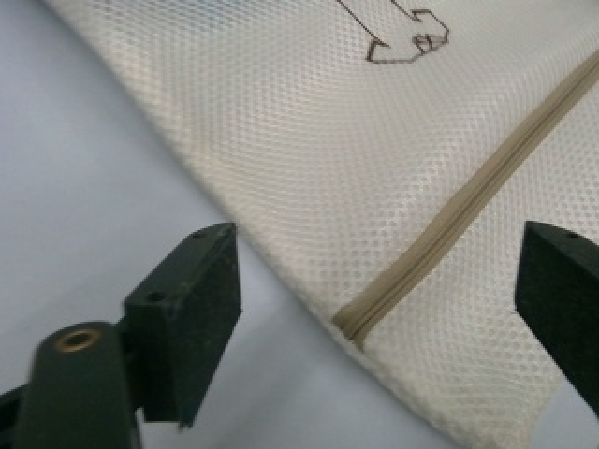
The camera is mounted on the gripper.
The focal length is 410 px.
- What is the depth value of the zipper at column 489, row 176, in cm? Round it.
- 18 cm
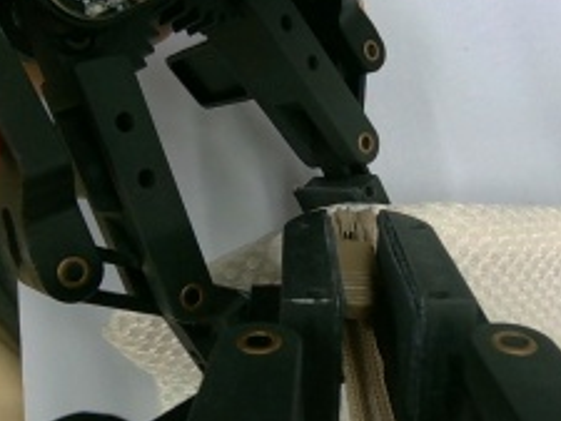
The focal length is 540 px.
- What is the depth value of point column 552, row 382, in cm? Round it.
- 6 cm
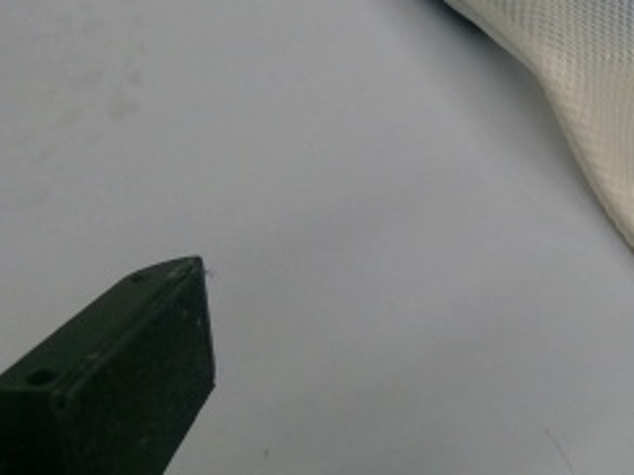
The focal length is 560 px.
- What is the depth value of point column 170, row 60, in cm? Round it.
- 28 cm
